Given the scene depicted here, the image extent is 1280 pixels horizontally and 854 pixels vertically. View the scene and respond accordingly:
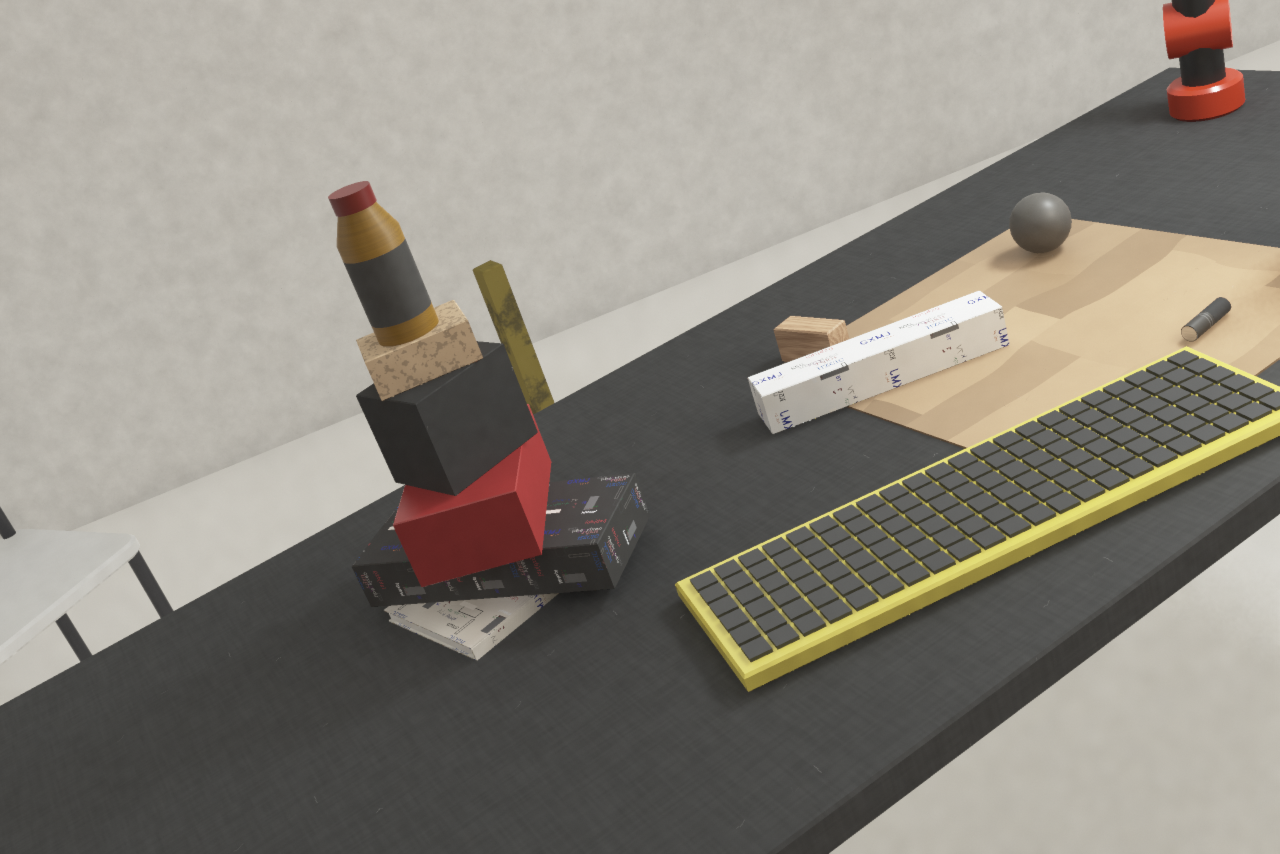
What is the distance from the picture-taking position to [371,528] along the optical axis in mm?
1183

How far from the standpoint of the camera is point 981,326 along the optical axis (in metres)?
1.100

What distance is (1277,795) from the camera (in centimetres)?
176.2

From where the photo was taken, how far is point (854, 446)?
104.9 cm

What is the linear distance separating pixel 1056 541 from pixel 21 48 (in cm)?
328.0

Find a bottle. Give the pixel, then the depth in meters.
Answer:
[381, 267], 0.896 meters

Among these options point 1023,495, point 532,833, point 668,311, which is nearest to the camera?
point 532,833

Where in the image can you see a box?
(478, 518)

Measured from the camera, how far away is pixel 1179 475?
86.8cm

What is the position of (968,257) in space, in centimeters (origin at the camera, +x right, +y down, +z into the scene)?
(32.5, -16.7, 129.6)

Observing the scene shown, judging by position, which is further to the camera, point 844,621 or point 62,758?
point 62,758

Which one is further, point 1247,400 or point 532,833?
point 1247,400

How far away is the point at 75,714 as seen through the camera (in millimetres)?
1055

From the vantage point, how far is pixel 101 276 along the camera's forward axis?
3.610 metres

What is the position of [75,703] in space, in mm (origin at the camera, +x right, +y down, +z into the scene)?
(-461, 226, 1071)

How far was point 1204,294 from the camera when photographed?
1.087 meters

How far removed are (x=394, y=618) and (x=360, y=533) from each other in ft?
0.570

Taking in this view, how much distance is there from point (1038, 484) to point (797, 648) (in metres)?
0.212

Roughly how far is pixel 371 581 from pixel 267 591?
0.543ft
